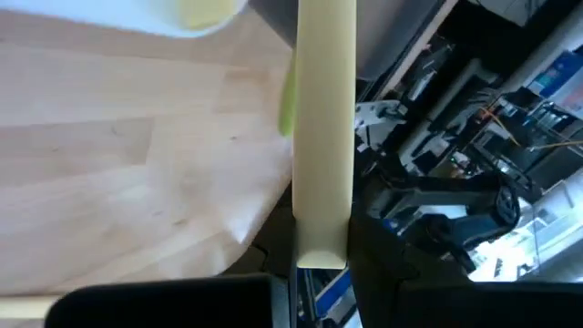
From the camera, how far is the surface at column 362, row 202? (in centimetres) It's about 45.7 centimetres away.
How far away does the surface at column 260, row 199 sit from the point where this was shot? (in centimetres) It's 45.2 centimetres away.
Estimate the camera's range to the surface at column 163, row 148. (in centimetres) That's 23.5 centimetres.
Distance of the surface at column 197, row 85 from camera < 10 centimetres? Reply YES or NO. NO
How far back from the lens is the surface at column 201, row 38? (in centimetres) Looks like 19.1 centimetres.
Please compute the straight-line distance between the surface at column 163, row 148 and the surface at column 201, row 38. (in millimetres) It comes to 93 millimetres.
